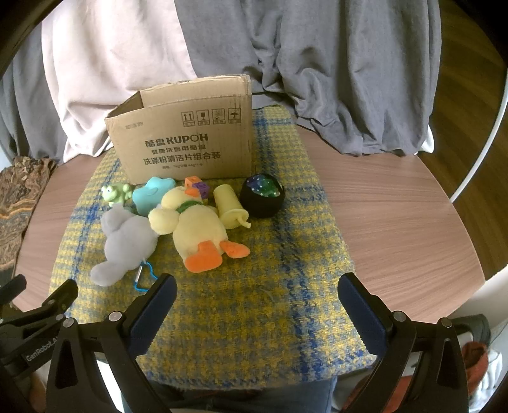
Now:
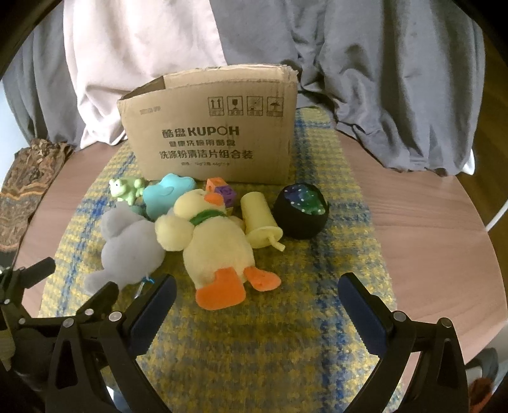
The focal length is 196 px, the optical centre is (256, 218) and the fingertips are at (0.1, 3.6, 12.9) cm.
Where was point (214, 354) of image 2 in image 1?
[204, 316]
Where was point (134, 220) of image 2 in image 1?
[129, 216]
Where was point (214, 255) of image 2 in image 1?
[196, 232]
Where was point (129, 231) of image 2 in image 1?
[126, 225]
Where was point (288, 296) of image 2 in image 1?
[257, 263]
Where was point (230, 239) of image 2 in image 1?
[208, 220]
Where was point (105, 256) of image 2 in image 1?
[108, 248]
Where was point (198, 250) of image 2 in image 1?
[184, 231]
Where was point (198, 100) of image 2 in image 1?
[173, 115]
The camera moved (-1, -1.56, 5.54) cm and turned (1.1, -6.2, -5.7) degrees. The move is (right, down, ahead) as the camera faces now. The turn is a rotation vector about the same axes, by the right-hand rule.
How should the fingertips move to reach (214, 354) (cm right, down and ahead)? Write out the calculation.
Same point in image 1: (204, 316)
Lens distortion: too large to triangulate
Depth ≈ 14.7 cm
Right of the camera ≈ -3.9 cm
Down from the camera ≈ 12.6 cm
From the fingertips = (right, down, depth) - fingertips = (-3.9, 12.6, 14.7) - (0.1, 3.6, 12.9) = (-4.0, 9.0, 1.8) cm
Between the fingers? no
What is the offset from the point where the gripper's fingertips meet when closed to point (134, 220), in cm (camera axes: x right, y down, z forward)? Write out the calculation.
Same point in image 1: (129, 216)
Lens distortion: too large to triangulate
Depth ≈ 19.1 cm
Right of the camera ≈ -13.8 cm
Down from the camera ≈ 0.2 cm
From the fingertips = (right, down, depth) - fingertips = (-13.8, 0.2, 19.1) - (0.1, 3.6, 12.9) = (-13.9, -3.4, 6.2) cm
Between the fingers? no
